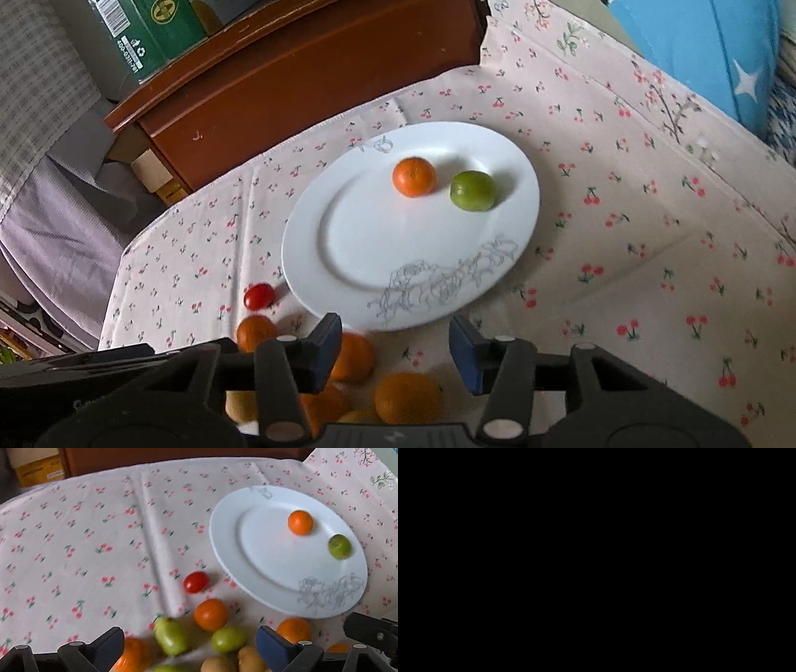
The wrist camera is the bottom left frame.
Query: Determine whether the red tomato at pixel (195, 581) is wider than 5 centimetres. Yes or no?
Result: no
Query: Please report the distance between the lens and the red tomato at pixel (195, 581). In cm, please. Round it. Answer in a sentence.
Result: The camera is separated from the red tomato at pixel (195, 581) by 23 centimetres.
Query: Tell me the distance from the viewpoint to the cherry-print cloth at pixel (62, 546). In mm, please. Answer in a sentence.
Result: Looking through the camera, the cherry-print cloth at pixel (62, 546) is about 265 millimetres away.
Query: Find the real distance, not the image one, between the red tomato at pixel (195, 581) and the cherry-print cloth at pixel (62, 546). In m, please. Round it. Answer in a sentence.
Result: Going straight from the red tomato at pixel (195, 581) to the cherry-print cloth at pixel (62, 546) covers 0.16 metres.
